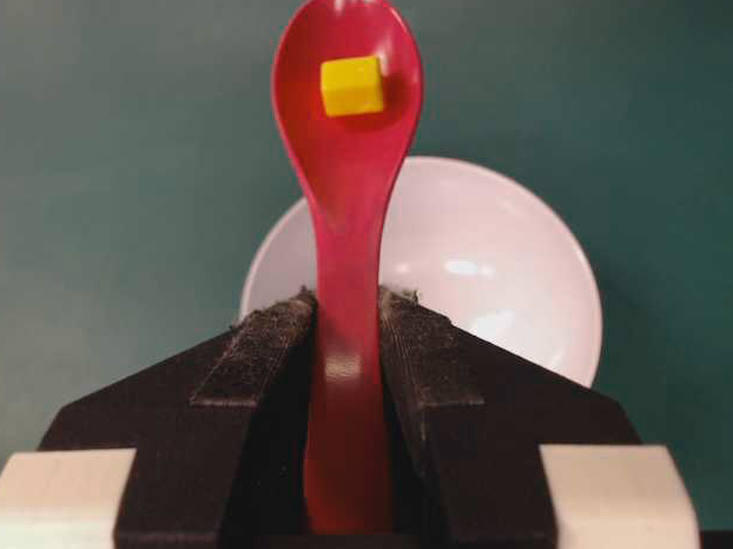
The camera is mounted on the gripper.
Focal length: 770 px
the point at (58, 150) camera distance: 43.9cm
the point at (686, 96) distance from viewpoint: 42.9cm
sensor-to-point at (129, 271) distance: 40.3cm
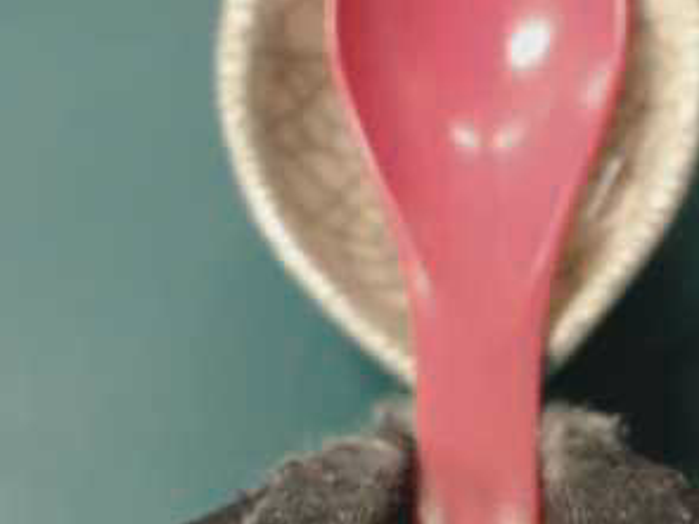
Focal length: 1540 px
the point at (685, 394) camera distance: 18.3cm
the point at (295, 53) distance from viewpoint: 19.9cm
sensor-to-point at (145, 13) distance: 23.3cm
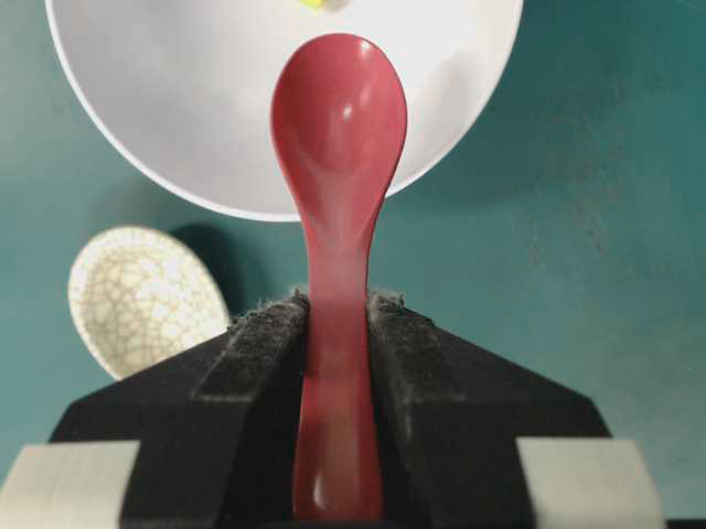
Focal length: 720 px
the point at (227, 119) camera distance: 25.1cm
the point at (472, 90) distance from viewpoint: 21.5cm
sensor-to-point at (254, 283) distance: 29.8cm
